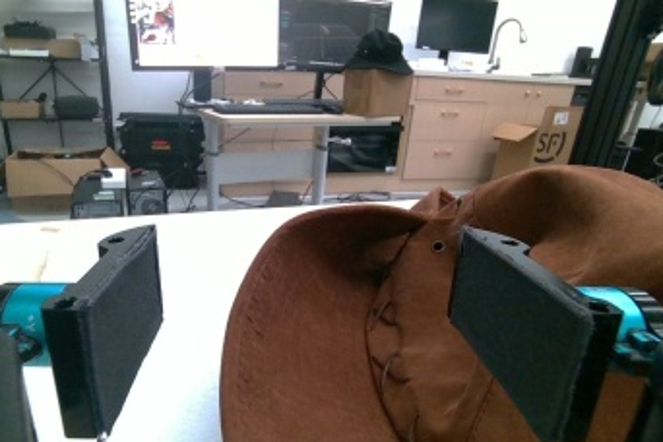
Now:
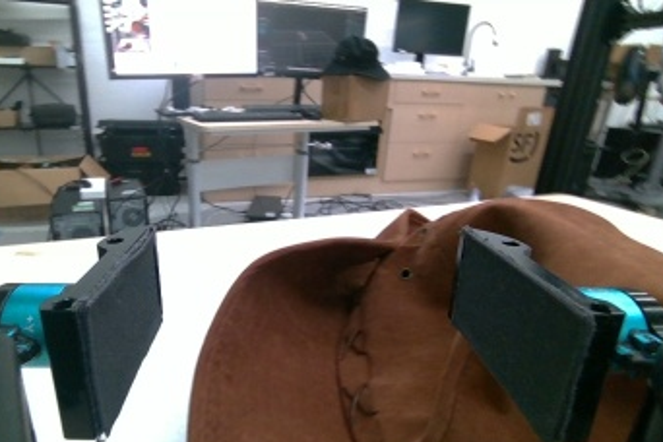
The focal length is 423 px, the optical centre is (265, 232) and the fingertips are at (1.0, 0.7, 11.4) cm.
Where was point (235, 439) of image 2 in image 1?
[266, 394]
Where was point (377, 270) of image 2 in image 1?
[407, 243]
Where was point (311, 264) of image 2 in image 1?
[340, 234]
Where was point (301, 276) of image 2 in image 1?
[330, 245]
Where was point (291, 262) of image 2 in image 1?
[322, 229]
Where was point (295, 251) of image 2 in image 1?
[327, 214]
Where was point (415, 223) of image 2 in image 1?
[444, 202]
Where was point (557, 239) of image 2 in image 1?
[609, 198]
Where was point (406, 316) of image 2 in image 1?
[438, 288]
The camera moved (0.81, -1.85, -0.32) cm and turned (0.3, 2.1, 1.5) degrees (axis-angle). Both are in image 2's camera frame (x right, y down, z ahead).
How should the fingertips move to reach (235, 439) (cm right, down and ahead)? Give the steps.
In image 1: (266, 394)
Lens distortion: small
Corrected for the turn = (266, 394) rotated by (-0.3, -2.1, -1.5) degrees = (255, 397)
Disparity in y = 397 − 439 = -42 px
Pixels from centre = 397 − 232 = 165 px
Depth = (focal length × move down − pixels from centre × move ahead) ÷ disparity = (423 × (-1.85) − 165 × (-0.32)) ÷ (-42) = (-782.55 − (-52.8)) ÷ (-42) = -729.75 ÷ (-42) = 17.4 cm
Right of the camera = (x − centre x) × depth ÷ focal length = (235 − 265) × 17.4 ÷ 423 = -1.2 cm
Down from the camera = (y − centre y) × depth ÷ focal length = (439 − 232) × 17.4 ÷ 423 = 8.5 cm
Offset = (right, down, depth) − fingertips = (-1.2, 8.5, 17.4) − (1.0, 0.7, 11.4) = (-2.2, 7.8, 6.0) cm
Between the fingers? no
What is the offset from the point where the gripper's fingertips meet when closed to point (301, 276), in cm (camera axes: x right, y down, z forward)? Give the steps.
In image 1: (330, 245)
Lens distortion: small
Corrected for the turn = (330, 245) rotated by (-0.3, -2.1, -1.5) degrees = (315, 246)
Disparity in y = 246 − 276 = -30 px
Pixels from centre = 246 − 232 = 14 px
Depth = (focal length × move down − pixels from centre × move ahead) ÷ disparity = (423 × (-1.85) − 14 × (-0.32)) ÷ (-30) = (-782.55 − (-4.48)) ÷ (-30) = -778.07 ÷ (-30) = 25.9 cm
Right of the camera = (x − centre x) × depth ÷ focal length = (301 − 265) × 25.9 ÷ 423 = 2.2 cm
Down from the camera = (y − centre y) × depth ÷ focal length = (276 − 232) × 25.9 ÷ 423 = 2.7 cm
Offset = (right, down, depth) − fingertips = (2.2, 2.7, 25.9) − (1.0, 0.7, 11.4) = (1.2, 2.0, 14.5) cm
Between the fingers? no
